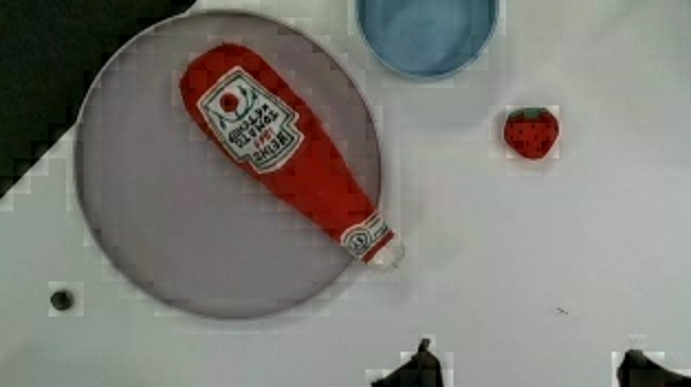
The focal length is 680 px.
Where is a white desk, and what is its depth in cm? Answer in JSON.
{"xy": [584, 253], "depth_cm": 55.6}
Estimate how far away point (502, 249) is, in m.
0.554
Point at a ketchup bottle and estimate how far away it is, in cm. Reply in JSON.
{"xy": [282, 150], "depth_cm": 48.2}
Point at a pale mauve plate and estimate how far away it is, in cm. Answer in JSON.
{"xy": [163, 236], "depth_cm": 53.1}
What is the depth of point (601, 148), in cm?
55.5
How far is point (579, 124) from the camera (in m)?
0.555
